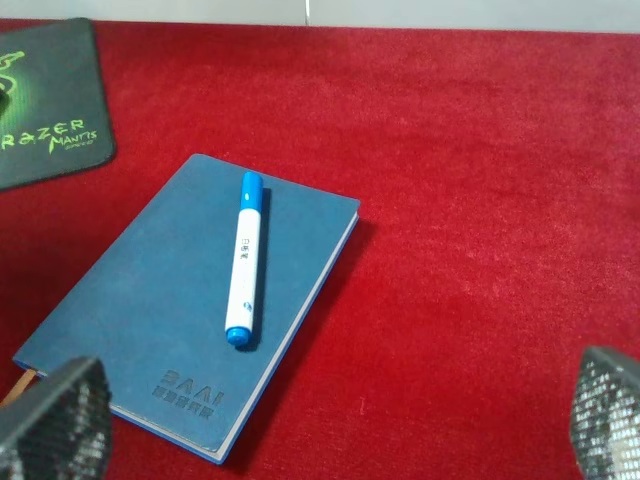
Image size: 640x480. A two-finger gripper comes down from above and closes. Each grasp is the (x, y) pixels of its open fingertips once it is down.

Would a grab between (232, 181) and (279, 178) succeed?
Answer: No

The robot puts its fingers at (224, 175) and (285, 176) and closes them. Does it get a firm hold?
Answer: No

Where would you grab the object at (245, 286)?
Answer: [[222, 255], [275, 253]]

